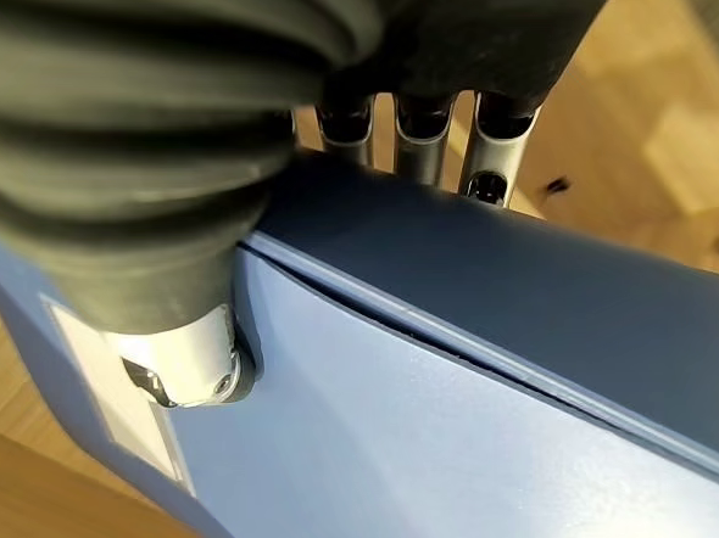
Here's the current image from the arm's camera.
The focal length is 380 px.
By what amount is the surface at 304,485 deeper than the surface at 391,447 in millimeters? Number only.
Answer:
22
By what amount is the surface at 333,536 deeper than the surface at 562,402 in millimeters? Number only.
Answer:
46
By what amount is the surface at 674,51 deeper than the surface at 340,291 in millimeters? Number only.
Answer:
418
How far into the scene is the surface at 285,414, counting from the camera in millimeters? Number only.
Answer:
92
